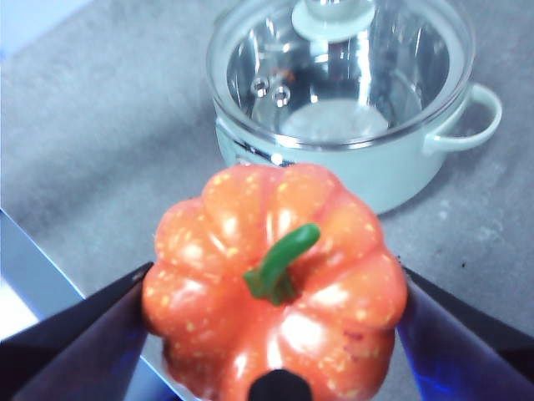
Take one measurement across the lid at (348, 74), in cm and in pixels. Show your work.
Actual size ≈ 23.0 cm
Edge pixels: (209, 74), (468, 74)
Apparent size = 468 - 209 = 259 px
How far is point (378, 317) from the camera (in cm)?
8.4
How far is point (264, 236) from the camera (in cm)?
9.2
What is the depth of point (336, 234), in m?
0.090
